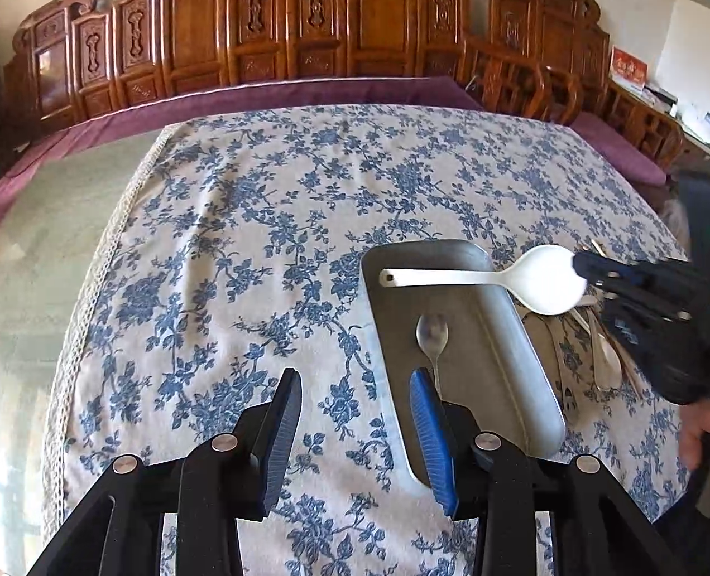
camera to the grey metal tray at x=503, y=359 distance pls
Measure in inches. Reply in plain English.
The estimated depth of the grey metal tray at x=503, y=359 from the camera is 11.2 inches.

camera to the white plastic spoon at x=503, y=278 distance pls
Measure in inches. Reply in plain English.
The estimated depth of the white plastic spoon at x=503, y=278 from the camera is 10.3 inches.

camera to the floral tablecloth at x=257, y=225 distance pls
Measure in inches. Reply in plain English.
The estimated depth of the floral tablecloth at x=257, y=225 from the camera is 15.5 inches.

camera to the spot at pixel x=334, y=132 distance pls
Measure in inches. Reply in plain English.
The estimated depth of the spot at pixel x=334, y=132 from the camera is 21.7 inches.

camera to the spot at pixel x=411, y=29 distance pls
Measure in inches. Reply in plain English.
The estimated depth of the spot at pixel x=411, y=29 from the camera is 40.3 inches.

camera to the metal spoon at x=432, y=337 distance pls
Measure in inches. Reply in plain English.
The estimated depth of the metal spoon at x=432, y=337 from the camera is 11.8 inches.

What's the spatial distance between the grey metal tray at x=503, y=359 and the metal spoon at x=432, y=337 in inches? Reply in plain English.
The straight-line distance between the grey metal tray at x=503, y=359 and the metal spoon at x=432, y=337 is 2.7 inches.

